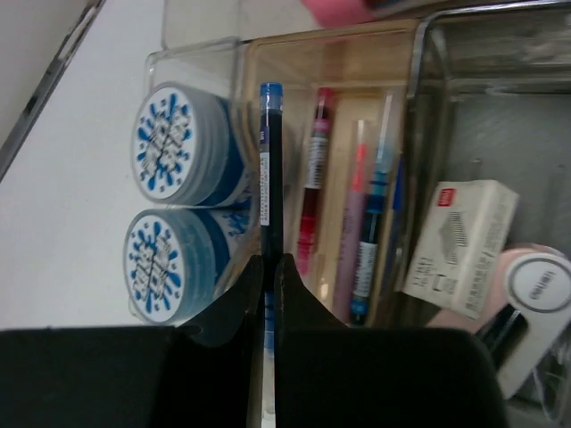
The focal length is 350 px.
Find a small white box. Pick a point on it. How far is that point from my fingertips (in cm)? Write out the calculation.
Where the fingertips would meet: at (274, 262), depth ~ 14.9 cm
Small white box: at (470, 213), depth ~ 14.1 cm
Forward = object depth - fingertip depth = 14.1 - 14.9 = -0.8 cm
Right of the fingertips ~ 7.9 cm
Down from the fingertips ~ -2.0 cm
Straight-line distance = sqrt(forward**2 + right**2 + down**2) = sqrt((-0.8)**2 + 7.9**2 + (-2.0)**2) = 8.2 cm
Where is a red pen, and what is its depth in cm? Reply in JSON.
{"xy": [324, 115], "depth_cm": 20.6}
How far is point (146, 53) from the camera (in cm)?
31.2
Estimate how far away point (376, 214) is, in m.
0.189
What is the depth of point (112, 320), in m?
0.351
